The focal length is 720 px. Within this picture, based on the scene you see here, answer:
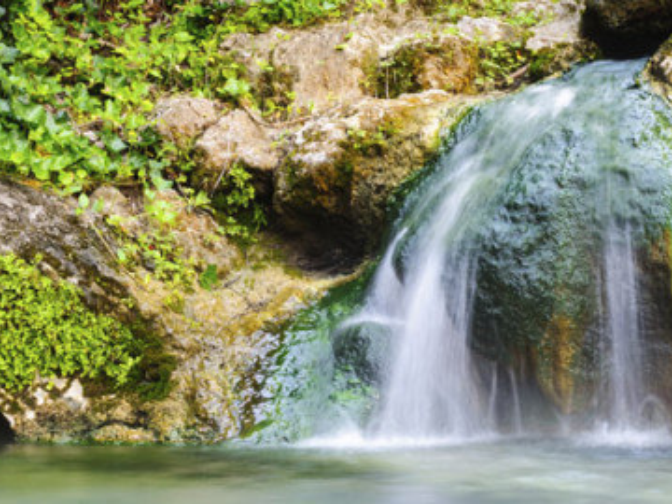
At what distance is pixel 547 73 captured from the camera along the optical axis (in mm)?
5790

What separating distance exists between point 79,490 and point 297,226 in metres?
2.83

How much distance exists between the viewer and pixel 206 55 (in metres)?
6.06

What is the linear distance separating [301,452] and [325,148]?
226cm

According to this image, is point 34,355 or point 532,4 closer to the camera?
point 34,355

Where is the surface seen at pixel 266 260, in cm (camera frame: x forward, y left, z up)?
(513, 49, -6)

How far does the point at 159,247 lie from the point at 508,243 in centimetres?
219

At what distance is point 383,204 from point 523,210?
49.7 inches

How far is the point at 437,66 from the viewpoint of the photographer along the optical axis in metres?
5.92

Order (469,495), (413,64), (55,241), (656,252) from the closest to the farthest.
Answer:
1. (469,495)
2. (656,252)
3. (55,241)
4. (413,64)

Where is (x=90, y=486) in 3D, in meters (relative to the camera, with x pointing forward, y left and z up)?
(2.75, 0.91, -0.87)

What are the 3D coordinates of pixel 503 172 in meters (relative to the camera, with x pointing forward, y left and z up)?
(4.31, -1.02, 0.48)

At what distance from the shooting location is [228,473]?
3.00 metres

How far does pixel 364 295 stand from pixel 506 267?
1.00m

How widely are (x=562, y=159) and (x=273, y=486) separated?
2.45 m

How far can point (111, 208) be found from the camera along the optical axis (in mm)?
4655

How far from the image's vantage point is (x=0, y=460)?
338cm

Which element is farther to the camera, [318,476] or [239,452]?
[239,452]

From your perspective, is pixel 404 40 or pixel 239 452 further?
pixel 404 40

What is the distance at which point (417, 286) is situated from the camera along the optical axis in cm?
427

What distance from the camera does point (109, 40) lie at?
256 inches

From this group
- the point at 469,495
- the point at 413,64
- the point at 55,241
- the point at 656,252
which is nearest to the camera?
the point at 469,495

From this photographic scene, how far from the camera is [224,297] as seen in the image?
15.4 feet
